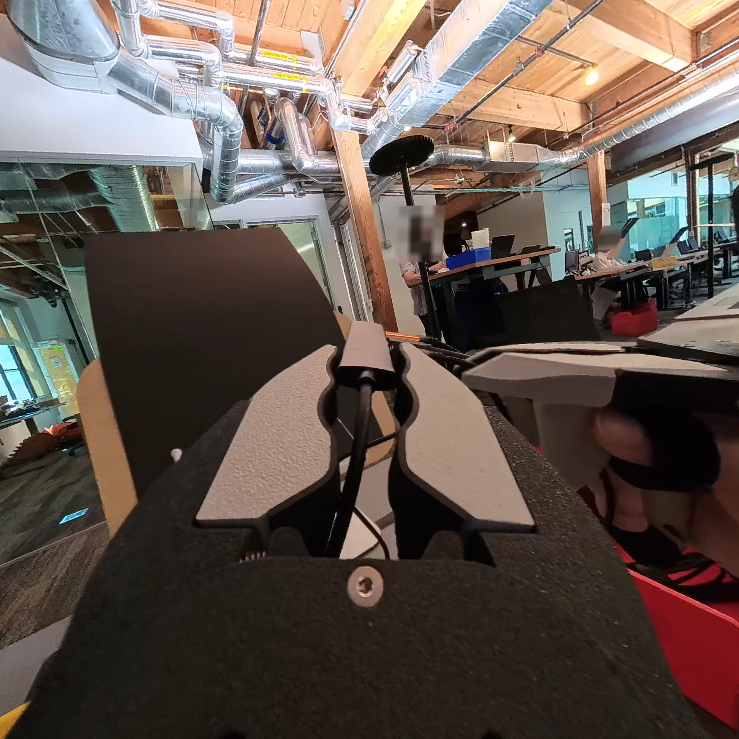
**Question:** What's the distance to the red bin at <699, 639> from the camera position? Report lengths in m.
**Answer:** About 0.20 meters.

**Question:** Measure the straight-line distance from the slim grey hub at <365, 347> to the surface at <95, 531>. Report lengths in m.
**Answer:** About 2.97 meters.

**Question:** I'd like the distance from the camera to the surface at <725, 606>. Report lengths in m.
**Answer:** About 0.28 meters.

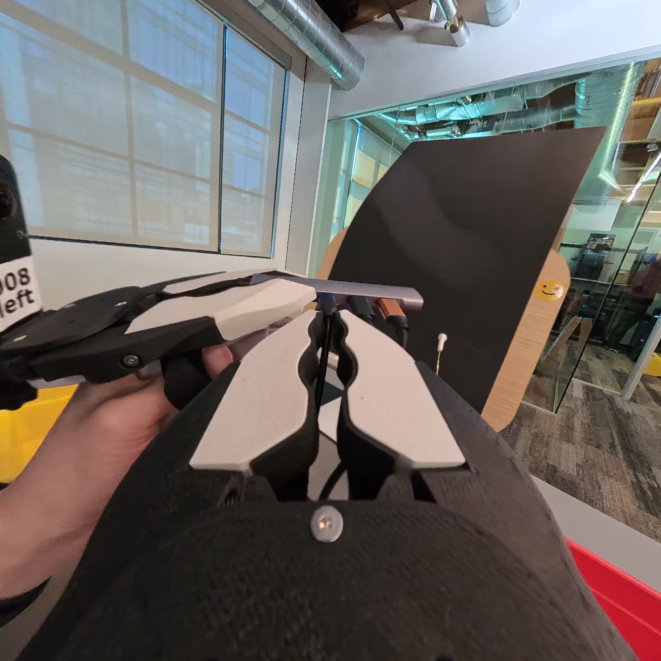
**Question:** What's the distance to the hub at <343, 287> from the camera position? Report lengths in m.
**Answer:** About 0.17 meters.

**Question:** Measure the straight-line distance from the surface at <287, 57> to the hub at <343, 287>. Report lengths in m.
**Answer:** About 4.03 meters.

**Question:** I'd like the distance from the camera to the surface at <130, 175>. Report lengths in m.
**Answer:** About 2.36 meters.

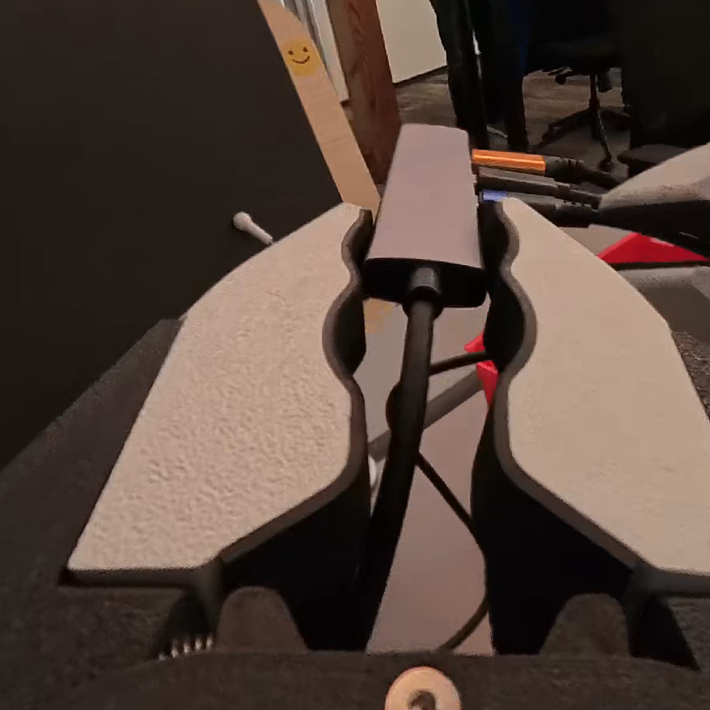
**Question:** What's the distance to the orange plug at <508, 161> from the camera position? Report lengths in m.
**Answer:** About 0.16 meters.

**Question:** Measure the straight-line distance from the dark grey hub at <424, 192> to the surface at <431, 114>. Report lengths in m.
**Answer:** About 4.54 meters.

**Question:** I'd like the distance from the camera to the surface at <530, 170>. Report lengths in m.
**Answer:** About 0.17 meters.

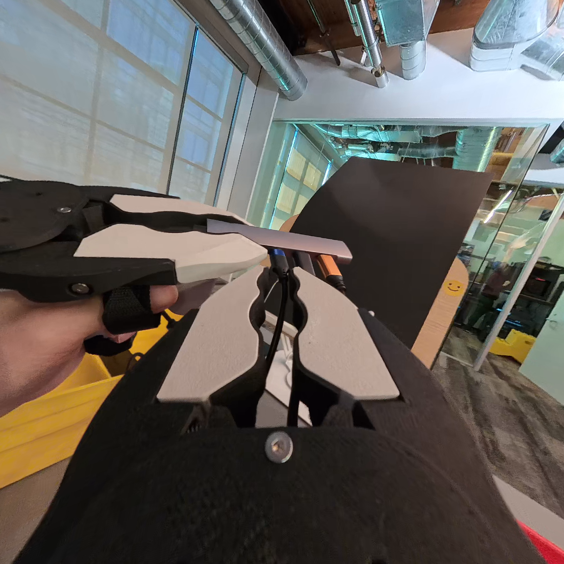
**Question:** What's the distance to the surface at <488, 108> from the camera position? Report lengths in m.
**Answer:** About 2.04 meters.

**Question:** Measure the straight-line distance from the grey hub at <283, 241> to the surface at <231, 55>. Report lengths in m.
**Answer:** About 3.88 meters.

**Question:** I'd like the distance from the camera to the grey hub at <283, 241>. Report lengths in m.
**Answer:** About 0.16 meters.

